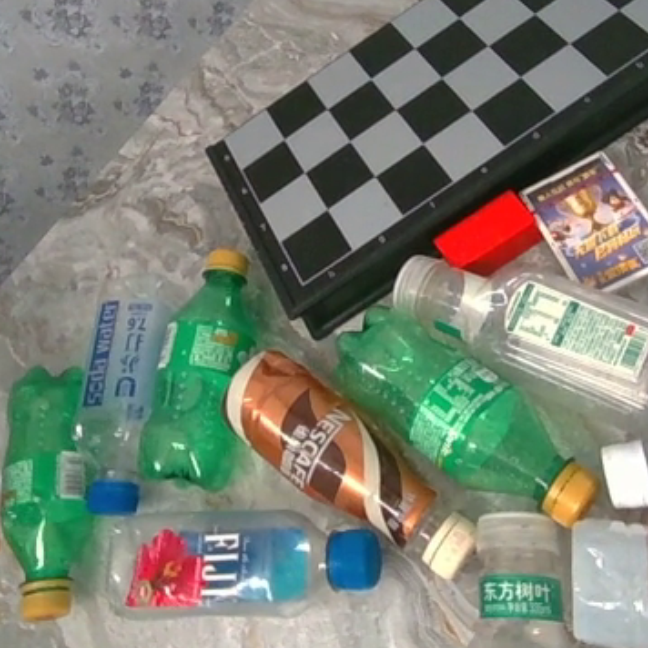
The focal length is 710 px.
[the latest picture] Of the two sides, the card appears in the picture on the right.
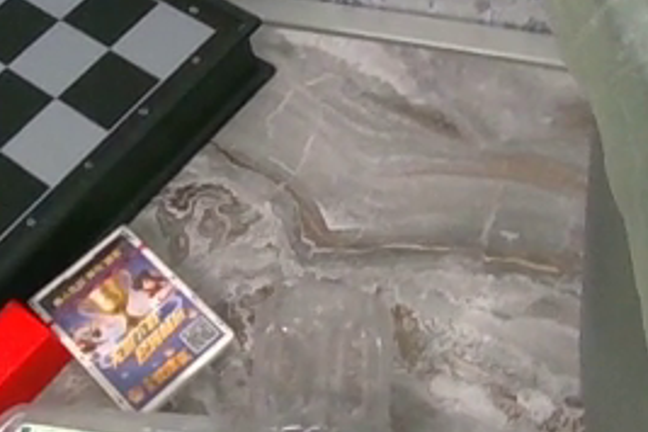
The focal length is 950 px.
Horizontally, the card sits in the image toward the left.
